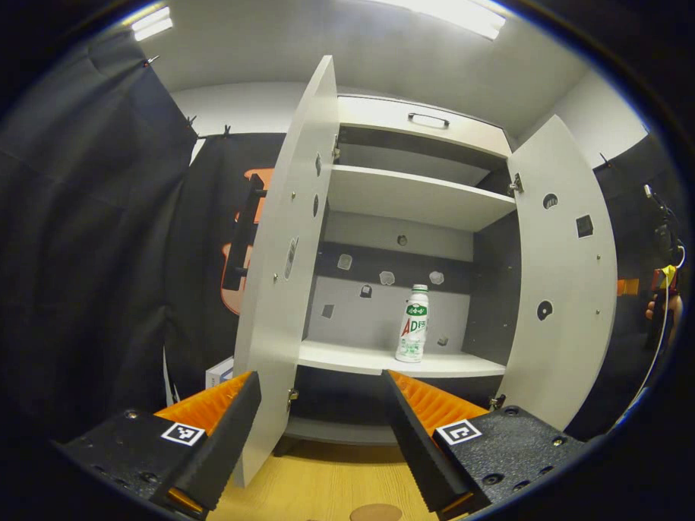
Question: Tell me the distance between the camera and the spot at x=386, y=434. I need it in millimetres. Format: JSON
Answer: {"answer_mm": 430}

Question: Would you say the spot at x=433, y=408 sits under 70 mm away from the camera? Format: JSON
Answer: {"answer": false}

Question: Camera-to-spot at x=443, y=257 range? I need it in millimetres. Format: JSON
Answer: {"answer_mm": 772}

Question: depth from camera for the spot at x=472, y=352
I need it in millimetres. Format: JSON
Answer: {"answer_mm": 632}

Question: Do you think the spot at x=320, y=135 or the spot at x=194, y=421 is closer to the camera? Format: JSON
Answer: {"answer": "spot at x=194, y=421"}

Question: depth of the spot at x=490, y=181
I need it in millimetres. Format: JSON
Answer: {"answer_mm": 638}

